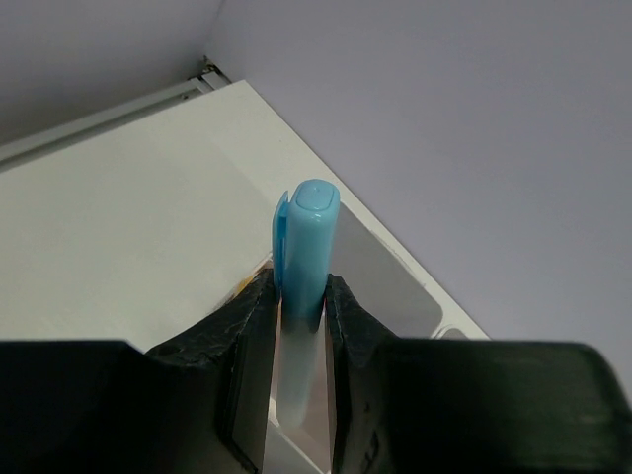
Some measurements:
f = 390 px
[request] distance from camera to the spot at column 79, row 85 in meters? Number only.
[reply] 0.326
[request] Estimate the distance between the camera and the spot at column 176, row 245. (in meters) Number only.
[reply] 0.294
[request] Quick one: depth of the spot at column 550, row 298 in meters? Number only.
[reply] 0.390
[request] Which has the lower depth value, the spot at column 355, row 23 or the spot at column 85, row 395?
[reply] spot at column 85, row 395
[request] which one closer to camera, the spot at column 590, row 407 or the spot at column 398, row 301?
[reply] spot at column 590, row 407
